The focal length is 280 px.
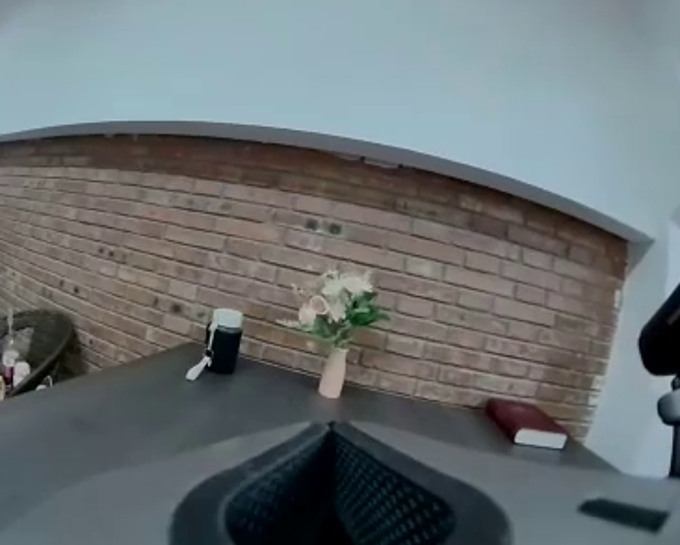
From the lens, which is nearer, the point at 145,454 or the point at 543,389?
the point at 145,454

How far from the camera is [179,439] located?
1.144 feet

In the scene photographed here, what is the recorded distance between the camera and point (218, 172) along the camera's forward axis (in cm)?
86.0

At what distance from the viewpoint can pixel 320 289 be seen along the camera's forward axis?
2.022 feet

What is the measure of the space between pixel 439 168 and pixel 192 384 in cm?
84.1

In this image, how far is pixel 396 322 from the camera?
0.809m

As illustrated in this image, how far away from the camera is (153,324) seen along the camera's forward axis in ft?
2.729

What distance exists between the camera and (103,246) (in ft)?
2.821

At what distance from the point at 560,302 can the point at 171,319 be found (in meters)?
1.285

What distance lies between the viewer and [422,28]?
28.32 inches

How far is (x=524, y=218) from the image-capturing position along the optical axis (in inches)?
32.08

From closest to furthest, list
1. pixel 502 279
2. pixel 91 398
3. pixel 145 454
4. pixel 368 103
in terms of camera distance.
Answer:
pixel 145 454 → pixel 91 398 → pixel 368 103 → pixel 502 279

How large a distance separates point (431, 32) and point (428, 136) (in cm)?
40.1

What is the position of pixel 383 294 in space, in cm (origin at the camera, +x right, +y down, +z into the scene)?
(12.9, 6.6, 81.7)

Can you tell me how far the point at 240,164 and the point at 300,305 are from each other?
1.655ft

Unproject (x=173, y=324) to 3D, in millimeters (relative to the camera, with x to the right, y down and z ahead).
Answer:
(-551, 172, 830)

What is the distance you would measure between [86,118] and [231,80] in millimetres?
638

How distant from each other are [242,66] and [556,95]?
100.0cm

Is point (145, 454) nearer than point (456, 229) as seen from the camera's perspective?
Yes

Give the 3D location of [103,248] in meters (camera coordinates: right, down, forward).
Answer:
(-0.896, -0.098, 0.859)

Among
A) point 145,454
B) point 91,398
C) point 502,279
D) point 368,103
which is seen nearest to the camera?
point 145,454

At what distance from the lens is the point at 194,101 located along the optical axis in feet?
2.424
